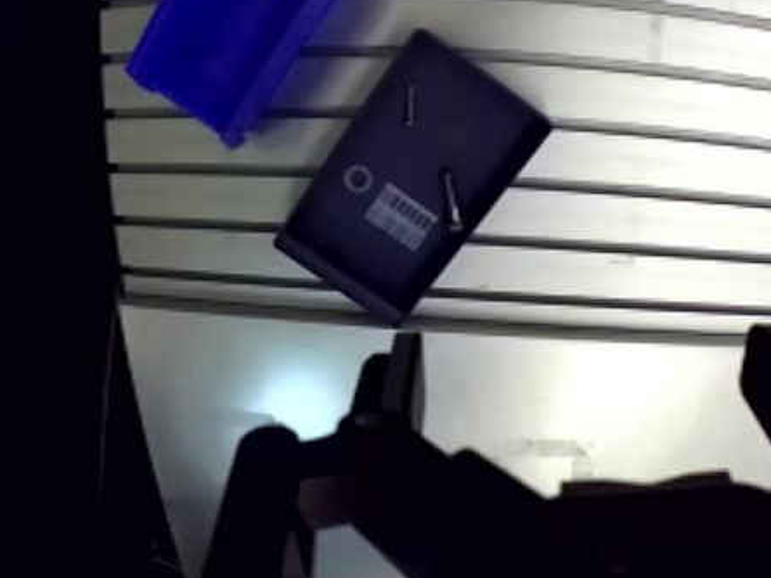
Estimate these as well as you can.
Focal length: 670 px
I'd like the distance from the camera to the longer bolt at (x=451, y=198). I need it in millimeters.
520 millimeters
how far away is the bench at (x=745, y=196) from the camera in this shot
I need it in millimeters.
524 millimeters
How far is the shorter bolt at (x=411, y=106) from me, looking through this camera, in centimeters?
50 centimeters
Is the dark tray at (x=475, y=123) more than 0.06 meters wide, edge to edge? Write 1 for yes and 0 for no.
1
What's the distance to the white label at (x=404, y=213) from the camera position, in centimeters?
54 centimeters
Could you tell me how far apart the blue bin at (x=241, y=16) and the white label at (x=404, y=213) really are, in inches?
8 inches
